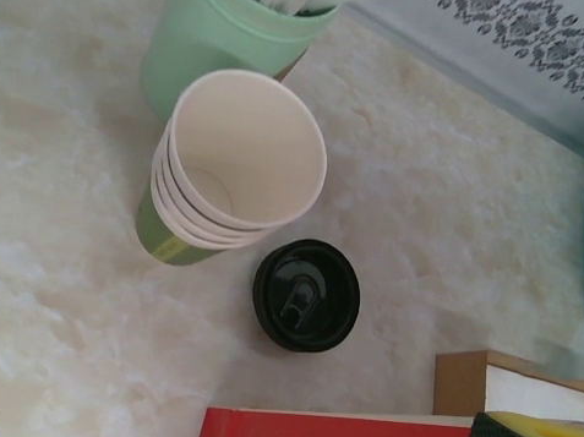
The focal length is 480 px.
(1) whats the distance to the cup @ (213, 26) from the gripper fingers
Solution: About 0.272 m straight-line.
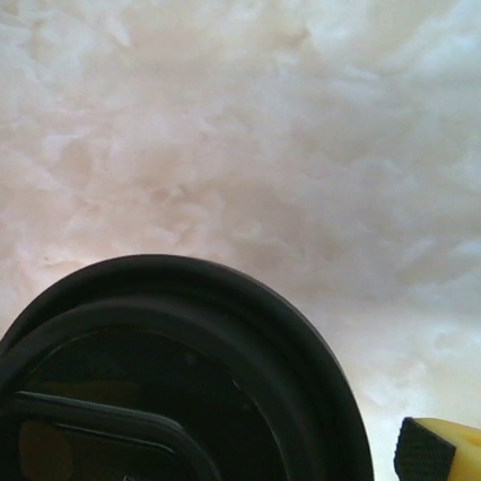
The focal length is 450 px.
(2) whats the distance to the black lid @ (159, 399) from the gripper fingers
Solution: About 0.012 m straight-line.
